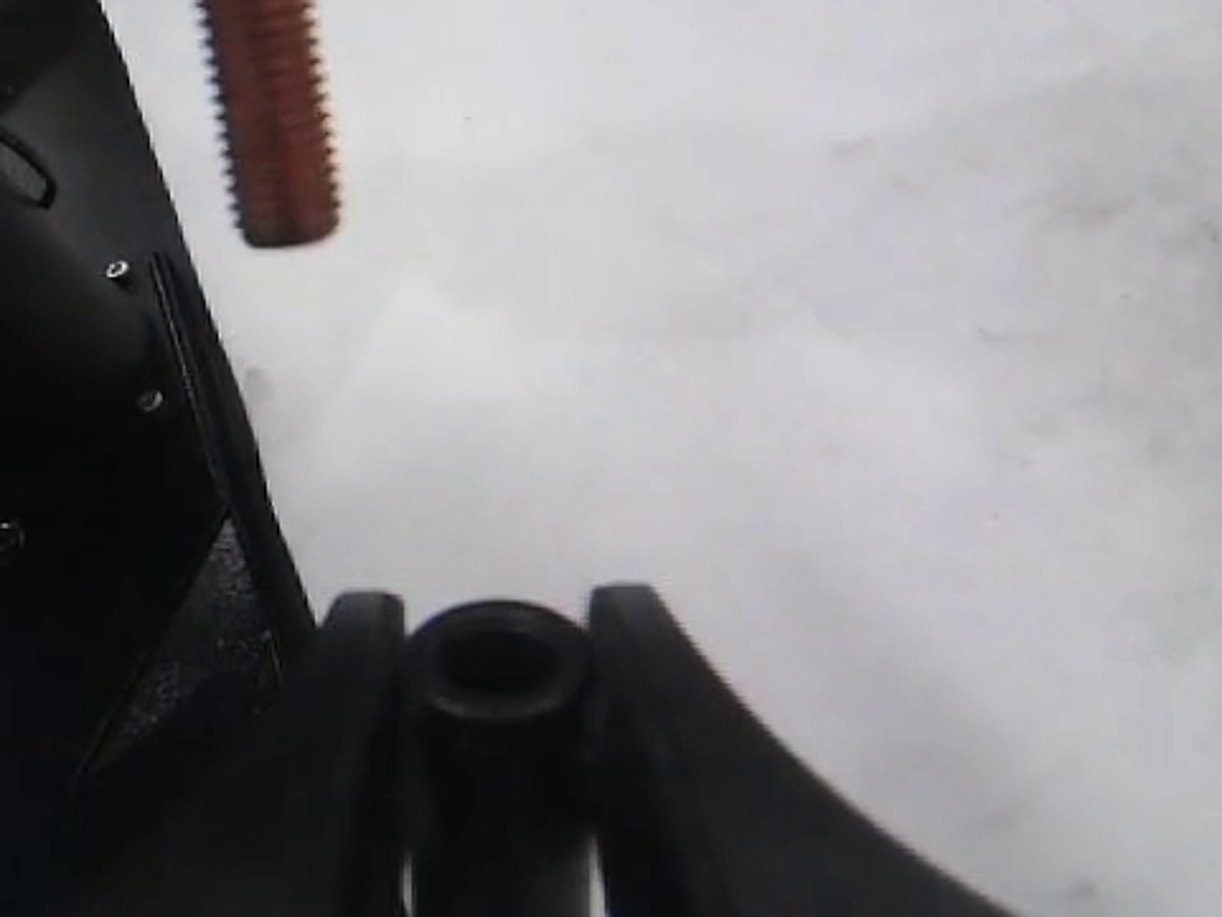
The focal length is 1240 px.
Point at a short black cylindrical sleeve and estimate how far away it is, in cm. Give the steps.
Position in the image: (504, 796)
Endpoints: (410, 800), (583, 800)
Apparent size = 583 - 410 = 173 px
Real size ≈ 1.5 cm
Depth = focal length · real size / apparent size = 1240 · 1.5 / 173 = 10.8 cm
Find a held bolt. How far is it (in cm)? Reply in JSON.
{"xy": [255, 62], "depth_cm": 10.3}
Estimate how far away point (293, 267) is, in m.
0.437
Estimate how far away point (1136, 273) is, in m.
0.314
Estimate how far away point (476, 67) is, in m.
0.467
